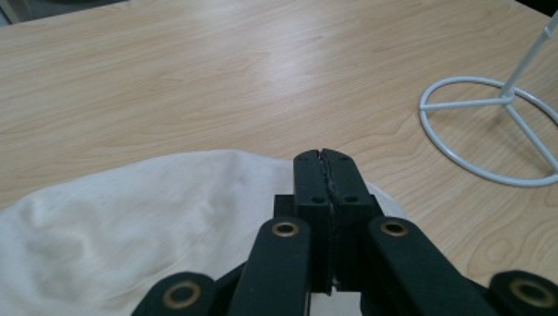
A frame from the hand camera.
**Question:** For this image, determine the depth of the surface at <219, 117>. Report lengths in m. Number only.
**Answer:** 0.293

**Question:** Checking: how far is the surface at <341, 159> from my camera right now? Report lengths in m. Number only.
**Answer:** 0.110

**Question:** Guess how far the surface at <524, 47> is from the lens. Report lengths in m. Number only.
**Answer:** 0.385

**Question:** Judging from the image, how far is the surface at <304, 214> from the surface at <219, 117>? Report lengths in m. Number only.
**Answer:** 0.225

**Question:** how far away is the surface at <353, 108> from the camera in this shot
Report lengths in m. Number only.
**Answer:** 0.306

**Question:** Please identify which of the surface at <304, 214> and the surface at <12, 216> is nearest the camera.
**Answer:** surface at <304, 214>

